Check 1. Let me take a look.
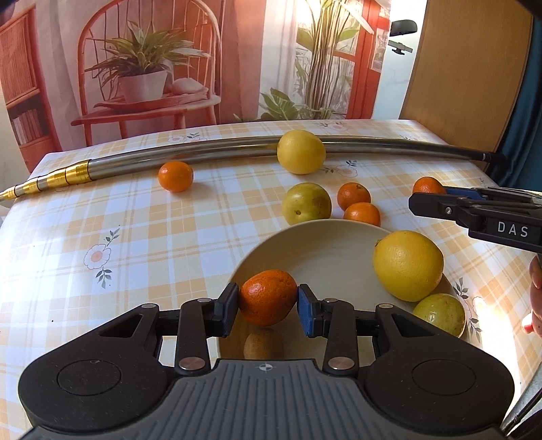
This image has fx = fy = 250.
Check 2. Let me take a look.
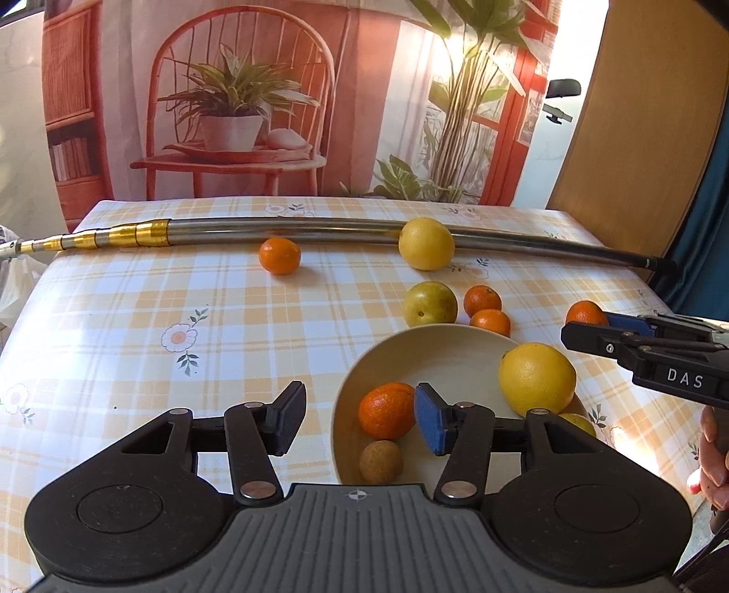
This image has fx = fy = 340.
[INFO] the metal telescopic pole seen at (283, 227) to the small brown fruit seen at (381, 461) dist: 10 in
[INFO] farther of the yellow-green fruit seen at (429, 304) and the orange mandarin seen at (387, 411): the yellow-green fruit
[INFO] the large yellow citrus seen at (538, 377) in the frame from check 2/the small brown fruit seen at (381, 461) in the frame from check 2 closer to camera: the small brown fruit
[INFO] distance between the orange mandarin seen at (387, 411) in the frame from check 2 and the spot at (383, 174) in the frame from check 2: 27 in
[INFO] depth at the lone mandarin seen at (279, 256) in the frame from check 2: 12 in
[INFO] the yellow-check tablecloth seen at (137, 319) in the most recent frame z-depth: 10 in
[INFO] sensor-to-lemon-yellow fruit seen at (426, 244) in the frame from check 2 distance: 13 in
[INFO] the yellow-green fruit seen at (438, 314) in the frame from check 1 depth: 6 in
